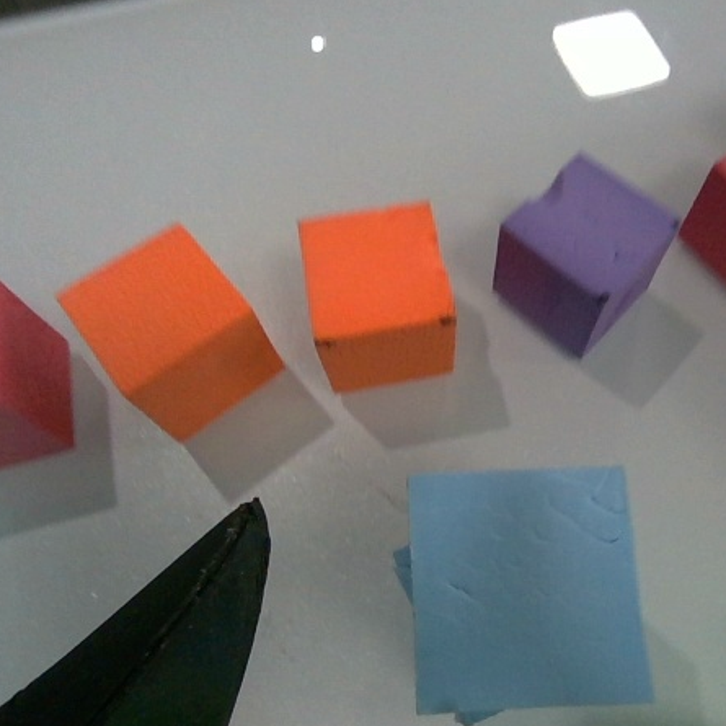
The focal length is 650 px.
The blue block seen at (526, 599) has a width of 6 cm.
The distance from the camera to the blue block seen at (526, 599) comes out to 17 cm.
